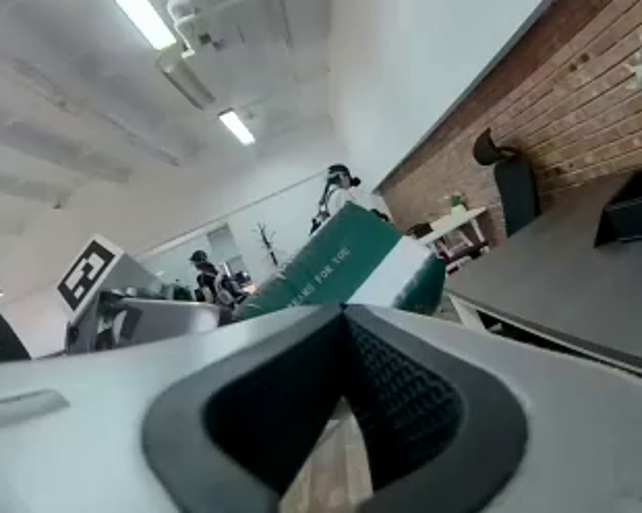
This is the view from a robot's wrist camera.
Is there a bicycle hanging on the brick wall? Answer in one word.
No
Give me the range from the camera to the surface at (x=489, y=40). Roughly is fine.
0.9 metres
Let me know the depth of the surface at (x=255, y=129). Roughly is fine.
4.5 metres
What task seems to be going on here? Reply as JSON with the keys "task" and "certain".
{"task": "holding or moving a green and white box-like object with a gripper", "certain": false}
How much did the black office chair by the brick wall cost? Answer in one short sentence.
The photo can't tell me what the chair cost.
